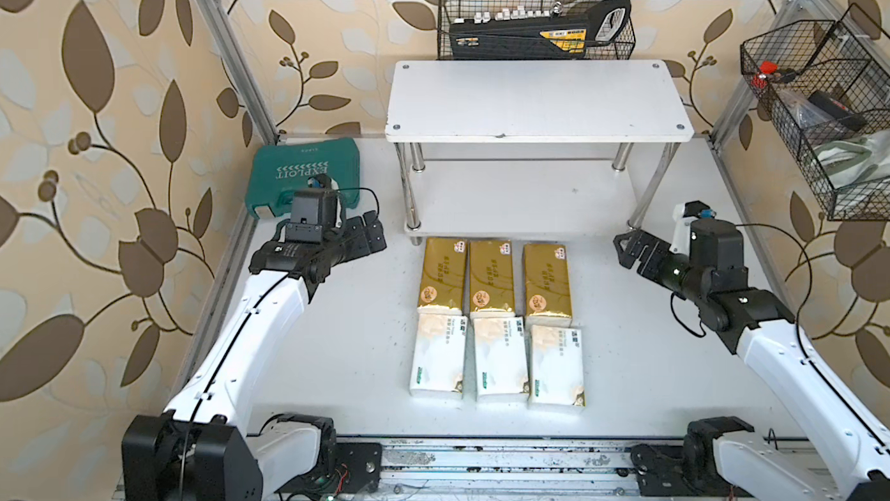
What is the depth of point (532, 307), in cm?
86.0
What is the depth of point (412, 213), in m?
0.939
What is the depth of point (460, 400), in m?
0.820
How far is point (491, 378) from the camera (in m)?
0.798
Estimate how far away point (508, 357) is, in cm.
82.4
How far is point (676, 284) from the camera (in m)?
0.700
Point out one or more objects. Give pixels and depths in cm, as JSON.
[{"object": "white two-tier shelf", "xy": [572, 146], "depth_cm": 122.8}]
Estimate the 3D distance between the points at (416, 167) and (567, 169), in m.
0.346
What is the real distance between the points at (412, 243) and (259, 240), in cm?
34.5
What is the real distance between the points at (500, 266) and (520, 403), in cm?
24.5
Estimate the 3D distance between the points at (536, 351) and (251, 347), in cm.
51.5
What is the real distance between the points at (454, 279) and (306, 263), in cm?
39.3
